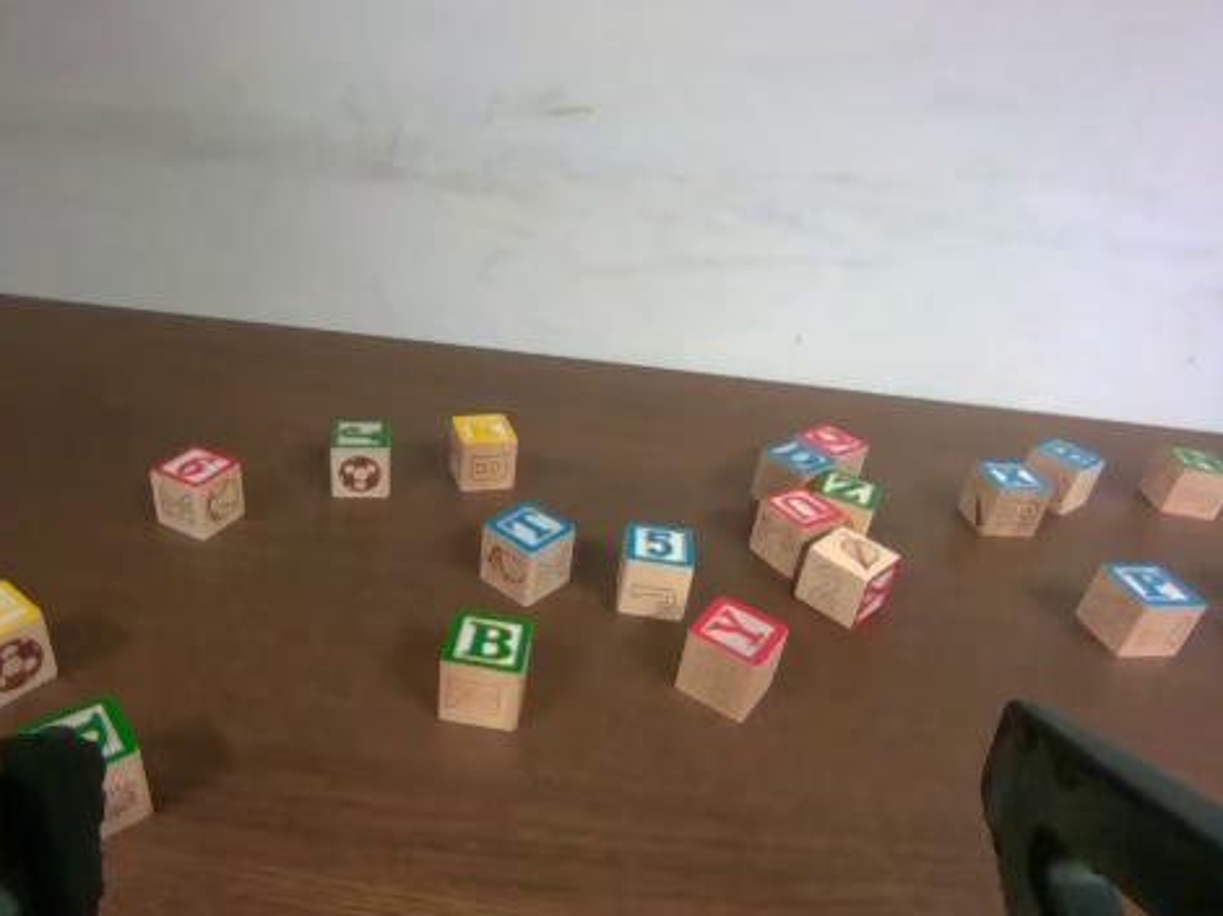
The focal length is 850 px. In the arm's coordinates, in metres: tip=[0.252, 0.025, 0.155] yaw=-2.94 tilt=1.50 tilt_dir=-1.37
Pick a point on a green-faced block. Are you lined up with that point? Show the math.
Green-faced block: pixel (493, 636)
Where the gripper would land if it went straight down: below the picture
Gap right in the picture ≈ 0.001 m
Gap up in the picture ≈ 0.179 m
Picture right, in the arm's axes = (cos(yaw), sin(yaw)) = (cos(-2.94), sin(-2.94)) = (-0.980, -0.200)
Picture up, in the arm's axes = (-sin(yaw), cos(yaw)) = (0.200, -0.980)
Move = gap right × picture right + gap up × picture up = 0.001 × (-0.980, -0.200) + 0.179 × (0.200, -0.980) = (0.035, -0.176) m
Goal = tip + move = (0.252, 0.025) + (0.035, -0.176) = (0.287, -0.151) m
Distance to move = √(0.035² + (-0.176)²) = 0.179 m
Lined up (within 0.02 m)? 0.179 ≥ 0.02, so no
